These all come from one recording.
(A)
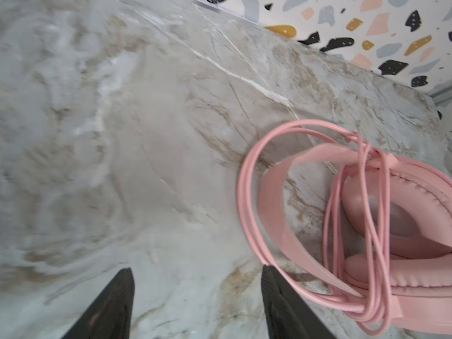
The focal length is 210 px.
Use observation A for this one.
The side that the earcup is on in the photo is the right.
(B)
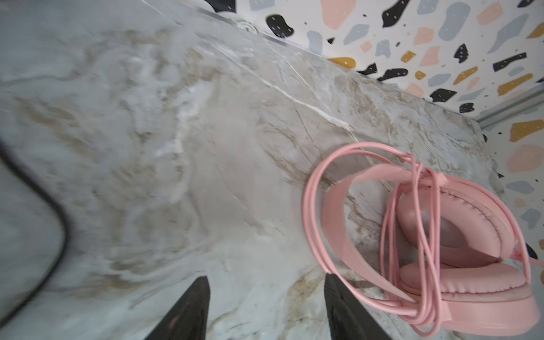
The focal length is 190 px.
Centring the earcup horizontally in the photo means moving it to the left.
